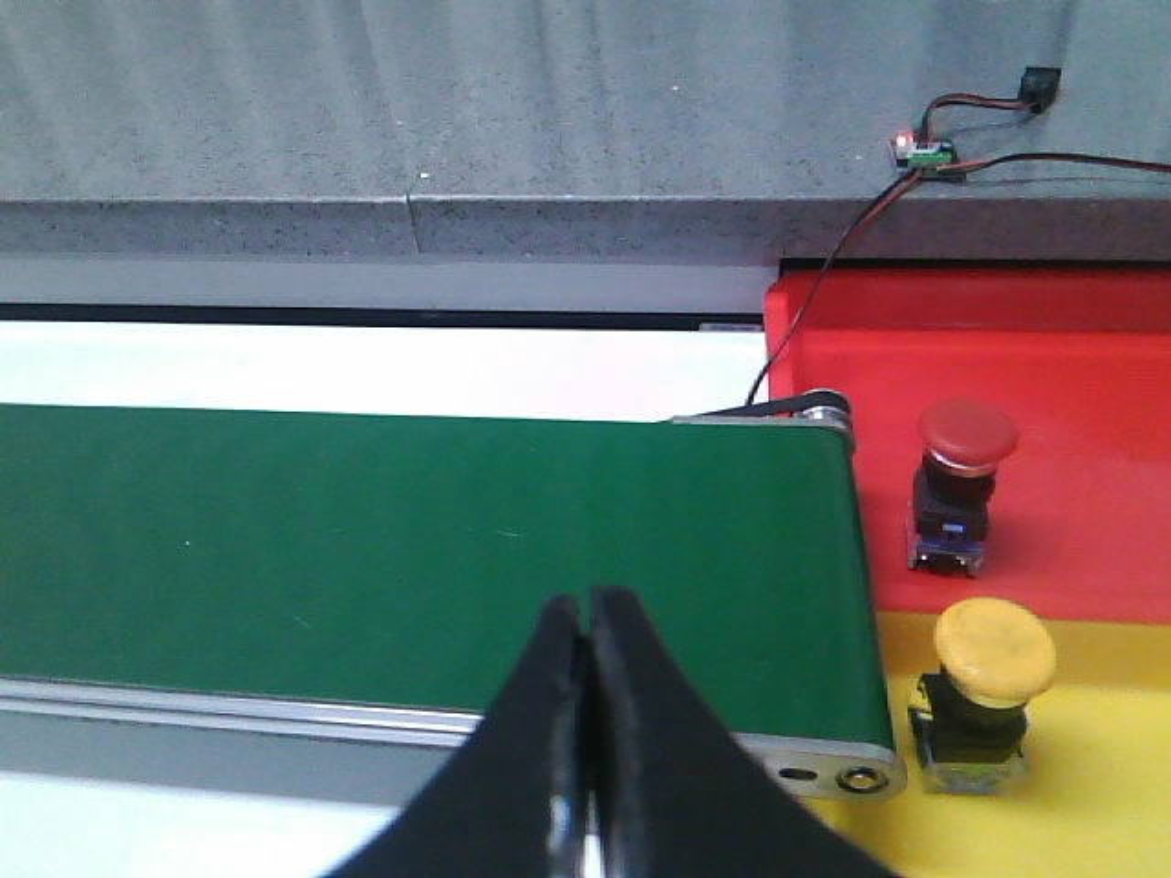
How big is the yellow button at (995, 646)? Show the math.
True span ~ 3.6 cm
Edges: (995, 599), (995, 706)
Span in pixels = 706 - 599 = 107 px
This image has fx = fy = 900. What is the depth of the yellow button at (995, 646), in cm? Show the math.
Distance from the camera = focal length * true span / span in pixels = 900 * 3.6 / 107 = 30.3 cm
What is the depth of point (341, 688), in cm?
31.1
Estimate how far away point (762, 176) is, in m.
0.52
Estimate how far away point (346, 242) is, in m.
0.56
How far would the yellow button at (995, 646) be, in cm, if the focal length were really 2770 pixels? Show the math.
Distance from the camera = focal length * true span / span in pixels = 2770 * 3.6 / 107 = 93.2 cm
